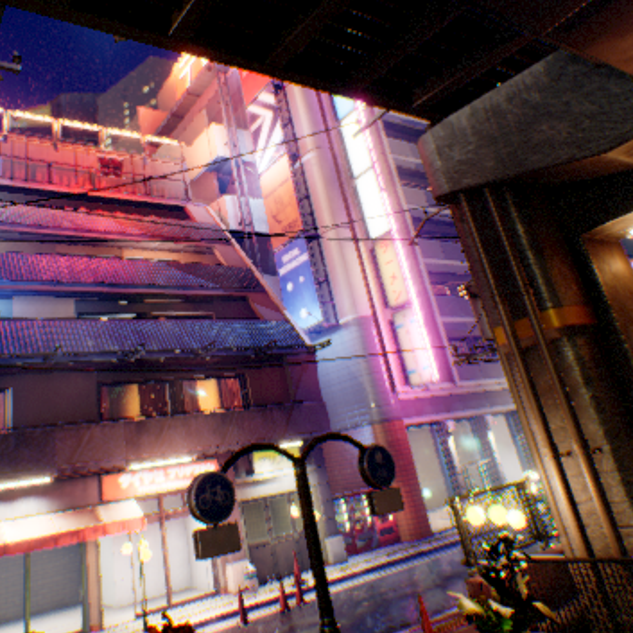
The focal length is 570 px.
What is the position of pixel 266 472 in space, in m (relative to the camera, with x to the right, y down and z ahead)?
(-1.89, 5.28, 21.07)

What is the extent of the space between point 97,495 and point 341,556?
9.17 meters

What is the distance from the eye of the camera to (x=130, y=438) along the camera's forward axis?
17.4m

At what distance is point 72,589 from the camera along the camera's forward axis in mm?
21992

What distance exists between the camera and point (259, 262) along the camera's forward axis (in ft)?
97.6

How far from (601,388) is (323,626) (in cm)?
626

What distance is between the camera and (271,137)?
2976cm

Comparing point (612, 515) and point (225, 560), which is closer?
point (612, 515)

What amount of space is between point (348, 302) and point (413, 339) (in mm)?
3245

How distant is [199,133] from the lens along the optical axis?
115 feet

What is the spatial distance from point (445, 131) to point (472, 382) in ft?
64.6

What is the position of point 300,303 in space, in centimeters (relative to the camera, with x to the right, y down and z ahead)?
(-90, -76, 2804)

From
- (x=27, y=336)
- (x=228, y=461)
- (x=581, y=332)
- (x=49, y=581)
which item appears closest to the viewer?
(x=228, y=461)

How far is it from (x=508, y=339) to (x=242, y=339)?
39.8 ft

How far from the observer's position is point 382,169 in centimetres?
3117

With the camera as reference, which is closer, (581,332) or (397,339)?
(581,332)

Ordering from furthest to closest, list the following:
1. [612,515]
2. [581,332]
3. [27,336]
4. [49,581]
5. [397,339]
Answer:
1. [397,339]
2. [49,581]
3. [27,336]
4. [581,332]
5. [612,515]

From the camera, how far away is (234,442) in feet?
64.5

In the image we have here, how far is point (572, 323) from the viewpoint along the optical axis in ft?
35.3

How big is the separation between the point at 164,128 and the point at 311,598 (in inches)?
1205

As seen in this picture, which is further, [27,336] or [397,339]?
[397,339]

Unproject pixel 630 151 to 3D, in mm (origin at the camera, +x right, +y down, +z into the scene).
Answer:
(4952, -2710, 9579)

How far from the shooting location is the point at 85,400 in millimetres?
18177
